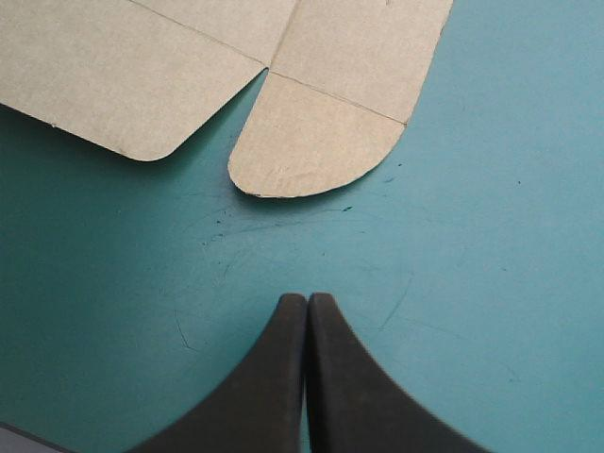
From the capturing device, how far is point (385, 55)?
0.823ft

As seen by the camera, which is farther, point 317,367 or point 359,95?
point 359,95

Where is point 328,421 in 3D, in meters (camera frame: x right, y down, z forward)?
(0.004, 0.032, 0.068)

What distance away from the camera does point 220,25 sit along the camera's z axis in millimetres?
243

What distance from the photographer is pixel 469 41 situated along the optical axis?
26.0 cm

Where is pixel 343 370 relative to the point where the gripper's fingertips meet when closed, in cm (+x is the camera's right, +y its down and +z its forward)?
(0.6, -0.3, -4.0)

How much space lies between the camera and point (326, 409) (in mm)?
72

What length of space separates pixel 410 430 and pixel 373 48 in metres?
0.220

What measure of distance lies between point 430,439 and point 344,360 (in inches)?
1.03

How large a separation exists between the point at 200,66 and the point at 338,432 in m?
0.207

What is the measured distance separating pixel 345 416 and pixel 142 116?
19.1 cm

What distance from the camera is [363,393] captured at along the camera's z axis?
76 millimetres

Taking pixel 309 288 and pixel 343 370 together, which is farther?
pixel 309 288

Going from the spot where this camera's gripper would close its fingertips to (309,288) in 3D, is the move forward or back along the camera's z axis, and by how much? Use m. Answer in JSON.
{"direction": "forward", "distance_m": 0.102}

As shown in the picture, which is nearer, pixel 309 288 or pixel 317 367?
pixel 317 367

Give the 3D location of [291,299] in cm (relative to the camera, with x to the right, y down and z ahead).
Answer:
(-0.2, 2.3, 11.4)

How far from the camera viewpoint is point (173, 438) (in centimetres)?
6.1

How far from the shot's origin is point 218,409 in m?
0.070

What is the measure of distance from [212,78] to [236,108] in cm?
1.9

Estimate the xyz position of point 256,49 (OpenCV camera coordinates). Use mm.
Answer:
(-23, -81, 244)

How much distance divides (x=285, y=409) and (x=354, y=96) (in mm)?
196

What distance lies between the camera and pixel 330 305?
0.109 m

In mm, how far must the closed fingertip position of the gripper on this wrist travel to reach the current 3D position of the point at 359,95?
153

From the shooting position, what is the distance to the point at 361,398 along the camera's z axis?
74 millimetres
